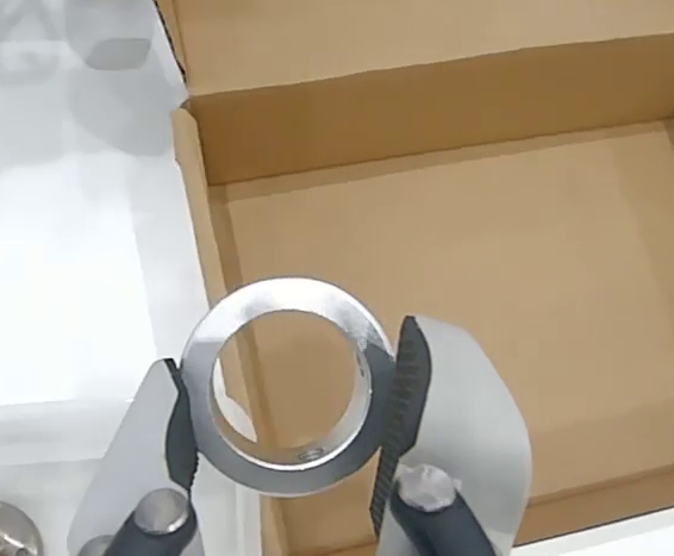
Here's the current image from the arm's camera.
What distance separates the spot at pixel (598,474) from the camera, in cm? Number only.
29.2
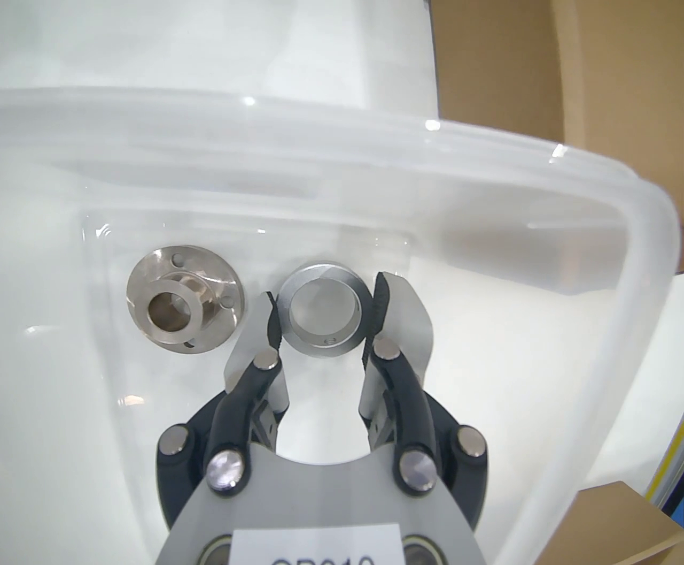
What distance separates the spot at pixel (464,542) from the camera, in cm? Number only.
4.7
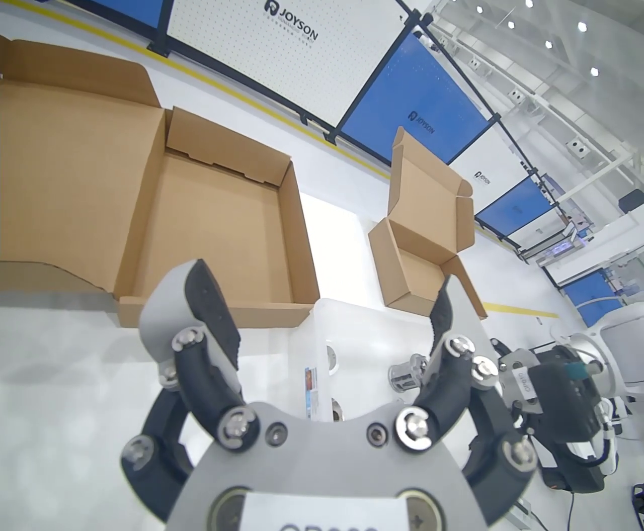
What distance separates the bin at (352,322) from the camera, in cm? Number only.
37.9
